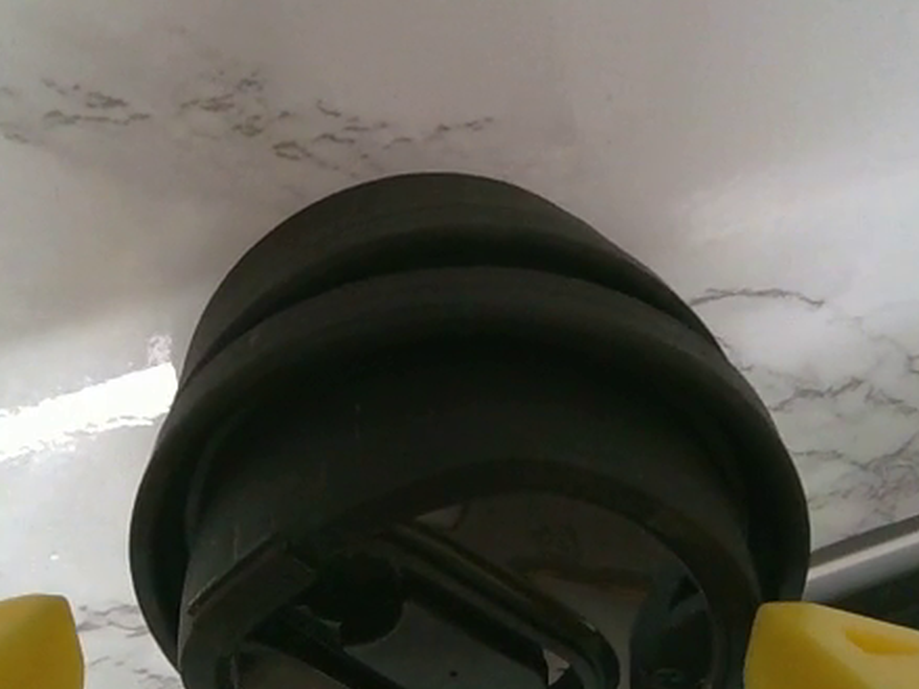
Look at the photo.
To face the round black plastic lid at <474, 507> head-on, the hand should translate 0.006 m to the right and 0.020 m up.
